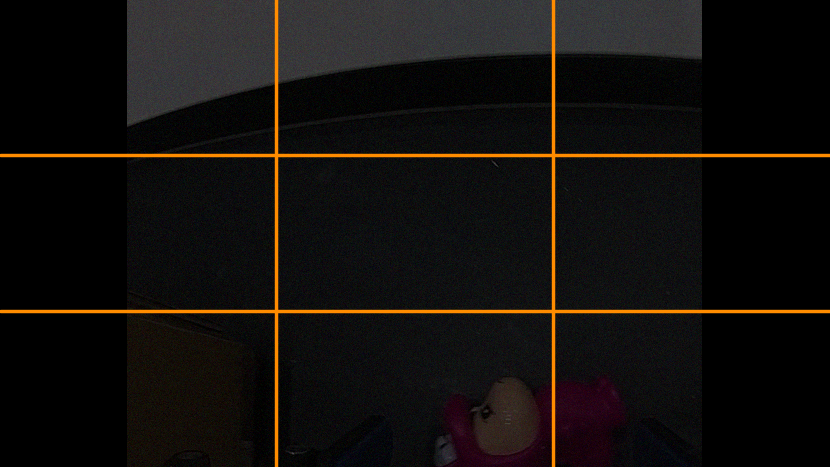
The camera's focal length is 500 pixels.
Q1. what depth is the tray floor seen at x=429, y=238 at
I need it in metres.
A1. Around 0.218 meters.

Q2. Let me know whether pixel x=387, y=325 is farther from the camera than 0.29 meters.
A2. No.

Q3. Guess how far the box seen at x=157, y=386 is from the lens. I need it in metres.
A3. Around 0.155 meters.

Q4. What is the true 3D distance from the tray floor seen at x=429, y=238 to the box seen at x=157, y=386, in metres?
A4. Around 0.128 meters.

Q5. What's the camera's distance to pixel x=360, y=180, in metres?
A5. Around 0.241 meters.

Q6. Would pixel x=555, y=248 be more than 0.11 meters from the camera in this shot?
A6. Yes.

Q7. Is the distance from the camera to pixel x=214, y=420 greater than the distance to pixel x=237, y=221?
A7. No.

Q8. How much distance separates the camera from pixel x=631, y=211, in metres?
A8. Around 0.193 meters.

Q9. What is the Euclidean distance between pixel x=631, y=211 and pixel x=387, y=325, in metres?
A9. Around 0.114 meters.

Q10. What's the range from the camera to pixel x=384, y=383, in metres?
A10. Around 0.201 meters.

